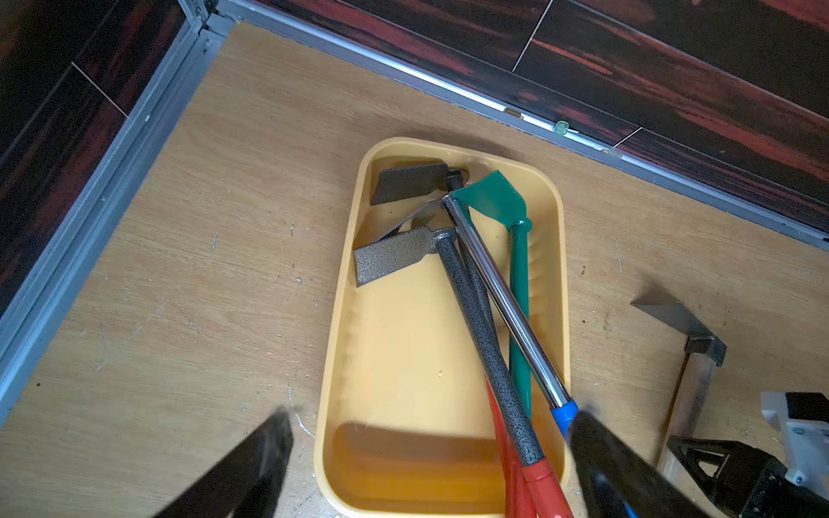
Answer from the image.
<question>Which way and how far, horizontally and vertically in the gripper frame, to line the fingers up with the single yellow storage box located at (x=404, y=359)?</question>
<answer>Left by 2.2 cm; down by 16.4 cm.</answer>
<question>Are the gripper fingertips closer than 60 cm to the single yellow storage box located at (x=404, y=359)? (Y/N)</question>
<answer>Y.</answer>
